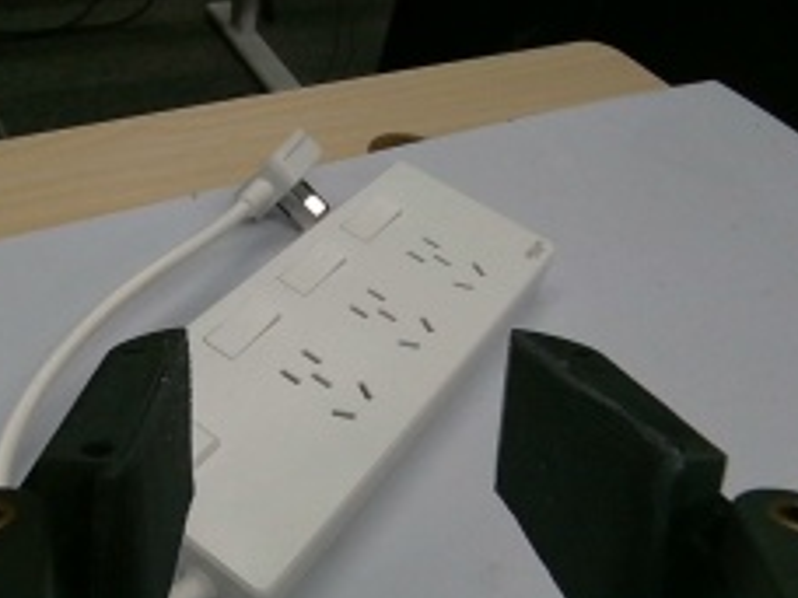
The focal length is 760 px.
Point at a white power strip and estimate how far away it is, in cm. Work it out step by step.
Location: (330, 347)
Endpoints: (225, 299), (404, 440)
Apparent size = √((404 − 225)² + (440 − 299)²) = 228 px
Physical size ≈ 8.4 cm
Depth = focal length × physical size ÷ apparent size = 760 × 8.4 ÷ 228 = 28.0 cm
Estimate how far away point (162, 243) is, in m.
0.34
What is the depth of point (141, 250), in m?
0.33
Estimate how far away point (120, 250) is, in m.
0.33
